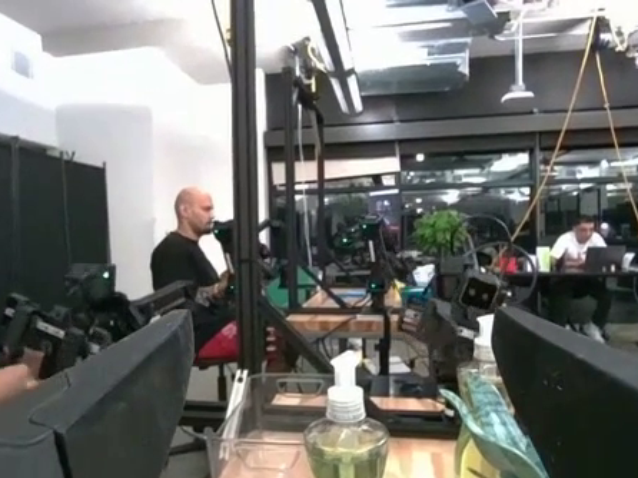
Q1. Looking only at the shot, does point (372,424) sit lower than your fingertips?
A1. Yes.

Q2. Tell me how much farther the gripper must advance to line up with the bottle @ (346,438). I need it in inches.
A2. 6.7 in.

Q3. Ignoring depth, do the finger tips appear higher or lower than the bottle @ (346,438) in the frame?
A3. Higher.

